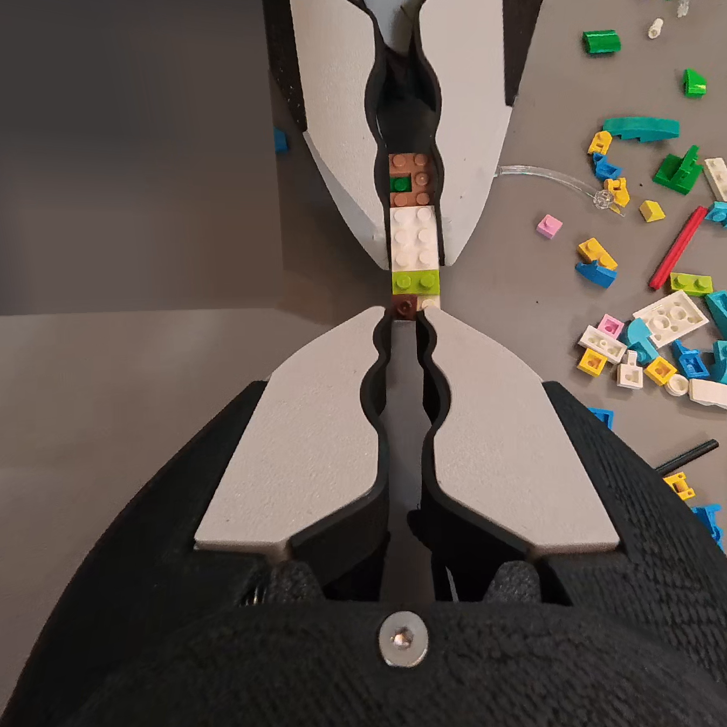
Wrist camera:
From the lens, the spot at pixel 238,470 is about 3.0 inches away.
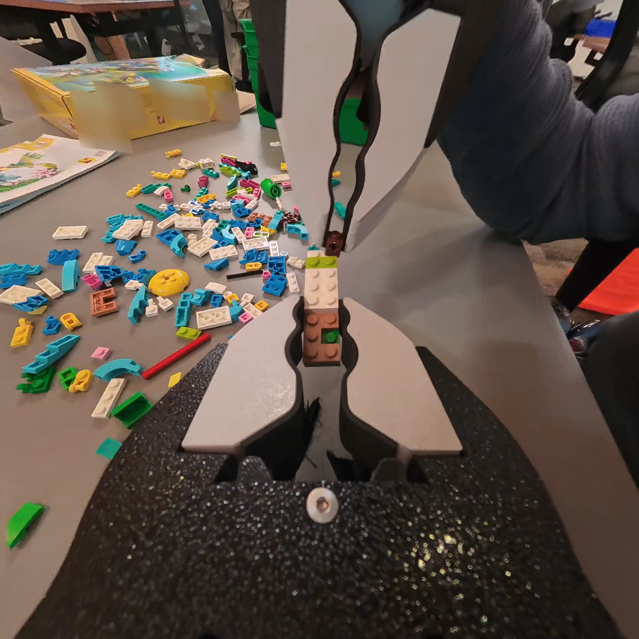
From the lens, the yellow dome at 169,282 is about 8.6 inches away.
